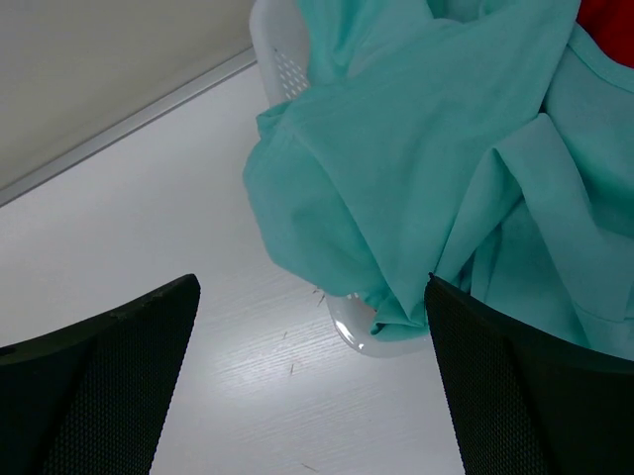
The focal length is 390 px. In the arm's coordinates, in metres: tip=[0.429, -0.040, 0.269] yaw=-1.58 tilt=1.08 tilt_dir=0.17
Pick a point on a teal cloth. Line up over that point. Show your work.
Teal cloth: pixel (417, 162)
Spot straight below the gripper: (378, 294)
Offset right in the picture ≈ 0.034 m
Offset up in the picture ≈ 0.081 m
Picture right, in the arm's axes = (cos(yaw), sin(yaw)) = (cos(-1.58), sin(-1.58)) = (-0.009, -1.000)
Picture up, in the arm's axes = (-sin(yaw), cos(yaw)) = (1.000, -0.009)
Move = offset right * picture right + offset up * picture up = 0.034 * (-0.009, -1.000) + 0.081 * (1.000, -0.009) = (0.081, -0.035) m
New position = tip + move = (0.429, -0.040) + (0.081, -0.035) = (0.510, -0.075) m
Distance to move = sqrt(0.081^2 + (-0.035)^2) = 0.088 m
Lined up before the move (within 0.02 m)? 0.088 >= 0.02, so no
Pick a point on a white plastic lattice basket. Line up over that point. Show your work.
White plastic lattice basket: pixel (278, 29)
Spot straight below the gripper: (378, 294)
Offset right in the picture ≈ -0.094 m
Offset up in the picture ≈ 0.252 m
Picture right, in the arm's axes = (cos(yaw), sin(yaw)) = (cos(-1.58), sin(-1.58)) = (-0.009, -1.000)
Picture up, in the arm's axes = (-sin(yaw), cos(yaw)) = (1.000, -0.009)
Move = offset right * picture right + offset up * picture up = -0.094 * (-0.009, -1.000) + 0.252 * (1.000, -0.009) = (0.253, 0.092) m
New position = tip + move = (0.429, -0.040) + (0.253, 0.092) = (0.682, 0.052) m
Distance to move = sqrt(0.253^2 + 0.092^2) = 0.269 m
Lined up before the move (within 0.02 m)? 0.269 >= 0.02, so no
